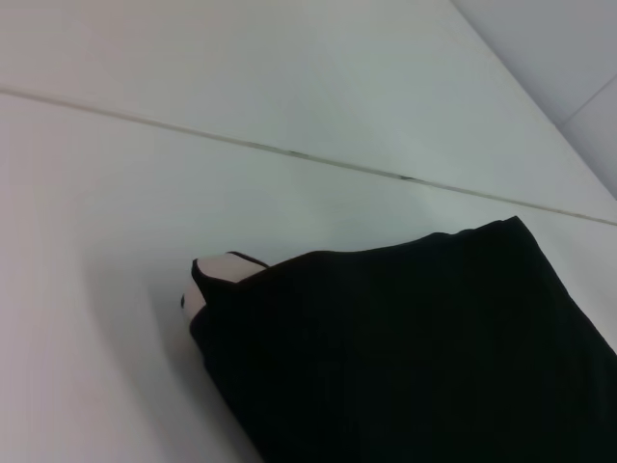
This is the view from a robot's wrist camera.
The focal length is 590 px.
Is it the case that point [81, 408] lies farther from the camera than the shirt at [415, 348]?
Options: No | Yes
No
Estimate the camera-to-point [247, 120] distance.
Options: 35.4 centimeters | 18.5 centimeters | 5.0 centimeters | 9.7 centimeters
35.4 centimeters
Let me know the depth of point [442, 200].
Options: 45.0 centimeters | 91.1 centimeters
45.0 centimeters
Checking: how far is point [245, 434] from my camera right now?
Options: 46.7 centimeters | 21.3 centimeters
21.3 centimeters
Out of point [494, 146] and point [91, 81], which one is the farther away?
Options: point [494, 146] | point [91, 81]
point [494, 146]
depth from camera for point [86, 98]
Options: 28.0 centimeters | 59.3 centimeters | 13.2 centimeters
28.0 centimeters
